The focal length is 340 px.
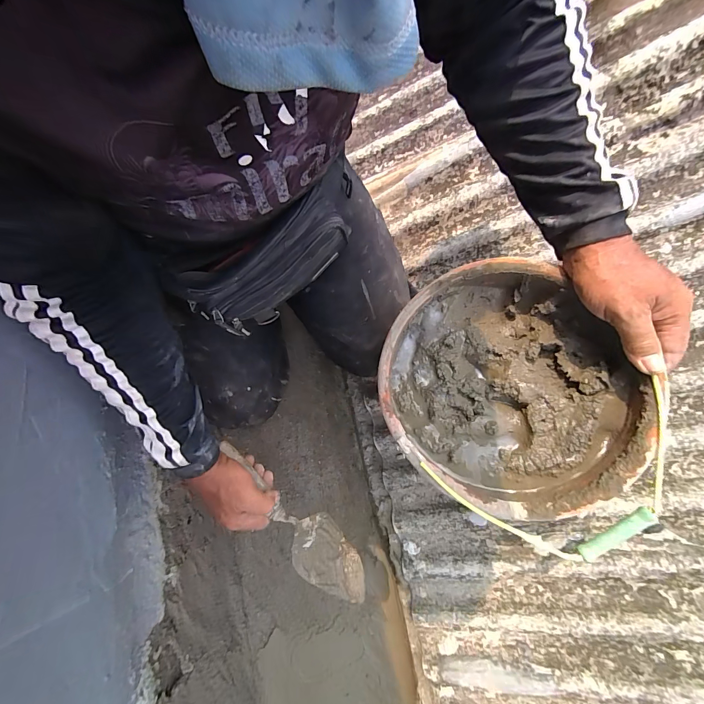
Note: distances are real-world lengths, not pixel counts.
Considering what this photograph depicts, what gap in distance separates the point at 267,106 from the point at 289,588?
781mm

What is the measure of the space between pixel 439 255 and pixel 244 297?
1.233ft

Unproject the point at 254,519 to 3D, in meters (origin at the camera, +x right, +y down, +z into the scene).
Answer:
(-0.131, 0.227, 0.454)

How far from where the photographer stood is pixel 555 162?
0.311 meters

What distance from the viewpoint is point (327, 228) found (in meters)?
0.360

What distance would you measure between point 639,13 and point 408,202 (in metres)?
0.430

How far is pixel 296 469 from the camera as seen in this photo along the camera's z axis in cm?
71.2

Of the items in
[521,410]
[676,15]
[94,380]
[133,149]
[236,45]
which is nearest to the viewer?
[236,45]

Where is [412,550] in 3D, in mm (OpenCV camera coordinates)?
(107, 349, 591)

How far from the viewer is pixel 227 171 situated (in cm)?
25.5

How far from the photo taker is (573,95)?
0.288 m

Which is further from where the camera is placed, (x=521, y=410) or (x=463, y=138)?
(x=463, y=138)

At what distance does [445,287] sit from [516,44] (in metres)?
0.222

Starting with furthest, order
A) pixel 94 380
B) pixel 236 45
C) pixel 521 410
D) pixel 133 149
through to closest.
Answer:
1. pixel 521 410
2. pixel 94 380
3. pixel 133 149
4. pixel 236 45

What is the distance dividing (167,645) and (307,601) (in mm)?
288

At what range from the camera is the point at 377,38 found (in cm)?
14.2

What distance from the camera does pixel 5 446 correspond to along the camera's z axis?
291 mm

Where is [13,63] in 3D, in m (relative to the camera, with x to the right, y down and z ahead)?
(-0.144, -0.122, 0.142)

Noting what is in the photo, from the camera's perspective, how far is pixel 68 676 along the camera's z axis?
0.997 feet

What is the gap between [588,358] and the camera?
1.228 ft

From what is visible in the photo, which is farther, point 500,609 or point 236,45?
point 500,609

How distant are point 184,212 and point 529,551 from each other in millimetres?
641

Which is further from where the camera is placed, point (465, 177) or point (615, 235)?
point (465, 177)
